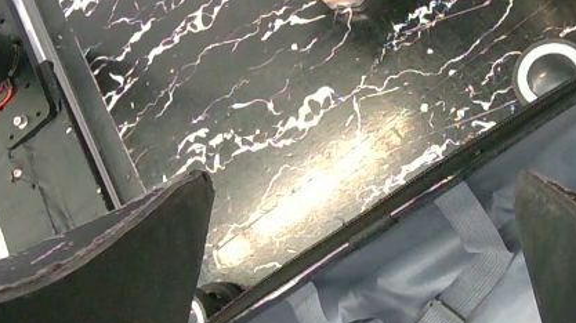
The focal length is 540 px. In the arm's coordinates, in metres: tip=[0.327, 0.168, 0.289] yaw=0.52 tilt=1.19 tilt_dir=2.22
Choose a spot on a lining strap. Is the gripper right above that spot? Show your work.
Lining strap: pixel (435, 311)
Where the gripper would land: (460, 237)
Error right in the picture ≈ -0.025 m
Error up in the picture ≈ -0.046 m
Picture right, in the arm's axes = (cos(yaw), sin(yaw)) = (cos(0.52), sin(0.52)) = (0.868, 0.497)
Picture up, in the arm's axes = (-sin(yaw), cos(yaw)) = (-0.497, 0.868)
Move = error right × picture right + error up × picture up = -0.025 × (0.868, 0.497) + (-0.046) × (-0.497, 0.868) = (0.001, -0.052) m
New position = tip + move = (0.327, 0.168) + (0.001, -0.052) = (0.328, 0.116) m
Length of the move = √(0.001² + (-0.052)²) = 0.052 m
Lined up (within 0.02 m)? 0.052 ≥ 0.02, so no
